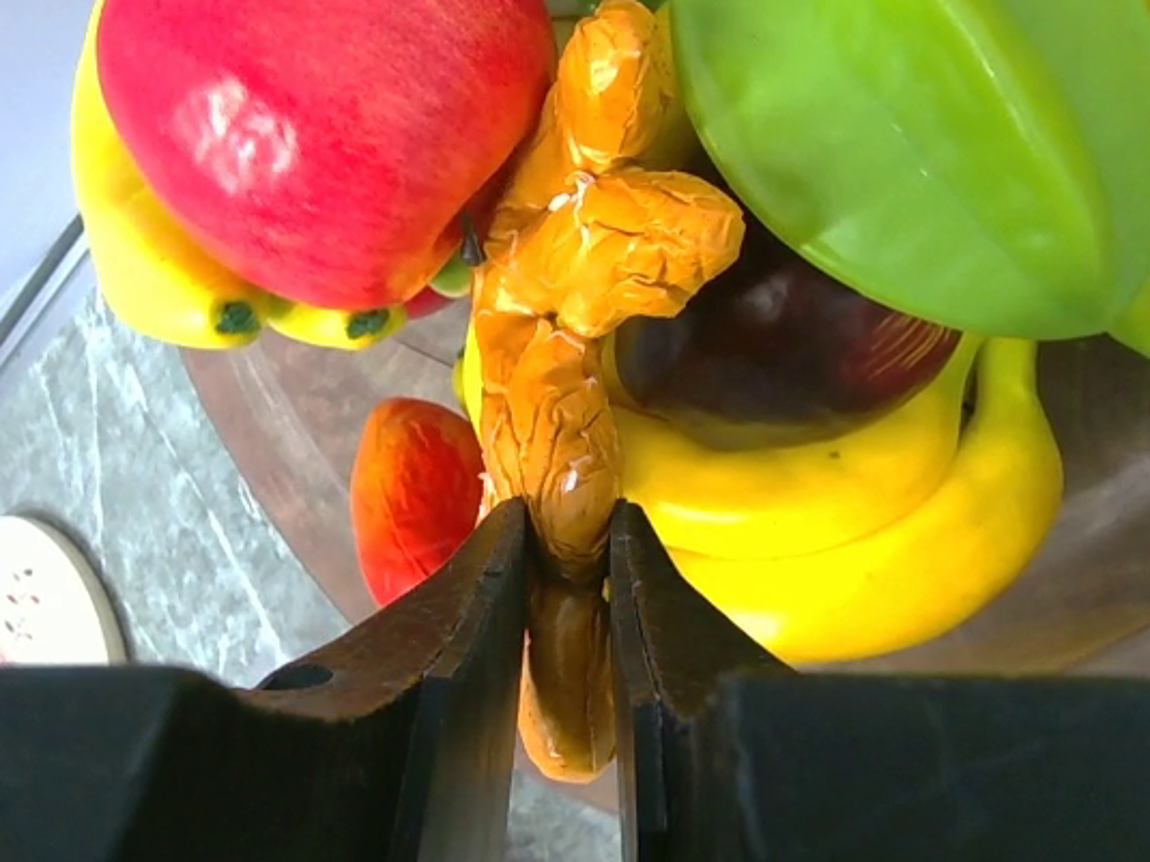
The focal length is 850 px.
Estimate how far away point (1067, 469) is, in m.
0.262
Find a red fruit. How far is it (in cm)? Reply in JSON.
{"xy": [418, 465], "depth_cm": 23.8}
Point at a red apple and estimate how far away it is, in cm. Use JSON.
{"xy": [321, 72], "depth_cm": 14.0}
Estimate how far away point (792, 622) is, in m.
0.233
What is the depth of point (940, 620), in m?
0.226
